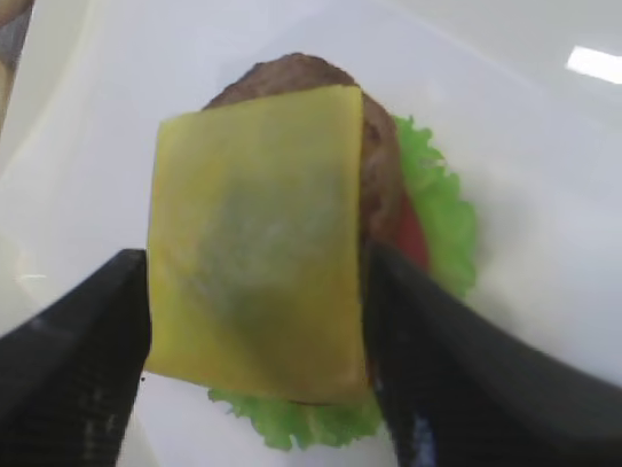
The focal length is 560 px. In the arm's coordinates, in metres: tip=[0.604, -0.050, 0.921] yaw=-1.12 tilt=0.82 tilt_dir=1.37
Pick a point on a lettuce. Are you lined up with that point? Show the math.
Lettuce: at (450, 217)
Going straight down, the gripper lands at: (340, 279)
Offset right in the image ≈ 0.021 m
Offset up in the image ≈ 0.018 m
Image right, in the arm's axes = (cos(yaw), sin(yaw)) = (cos(-1.12), sin(-1.12)) = (0.436, -0.900)
Image up, in the arm's axes = (-sin(yaw), cos(yaw)) = (0.900, 0.436)
Move = offset right × image right + offset up × image up = 0.021 × (0.436, -0.900) + 0.018 × (0.900, 0.436) = (0.025, -0.011) m
New position = tip + move = (0.604, -0.050) + (0.025, -0.011) = (0.629, -0.061) m
Length of the move = √(0.025² + (-0.011)²) = 0.027 m
Lined up (within 0.02 m)? 0.027 ≥ 0.02, so no
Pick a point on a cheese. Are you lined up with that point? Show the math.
Cheese: at (256, 251)
Going straight down, the gripper lands at: (340, 279)
Offset right in the image ≈ -0.028 m
Offset up in the image ≈ 0.007 m
Image right, in the arm's axes = (cos(yaw), sin(yaw)) = (cos(-1.12), sin(-1.12)) = (0.436, -0.900)
Image up, in the arm's axes = (-sin(yaw), cos(yaw)) = (0.900, 0.436)
Move = offset right × image right + offset up × image up = -0.028 × (0.436, -0.900) + 0.007 × (0.900, 0.436) = (-0.006, 0.028) m
New position = tip + move = (0.604, -0.050) + (-0.006, 0.028) = (0.598, -0.022) m
Length of the move = √((-0.006)² + 0.028²) = 0.029 m
Lined up (within 0.02 m)? 0.029 ≥ 0.02, so no
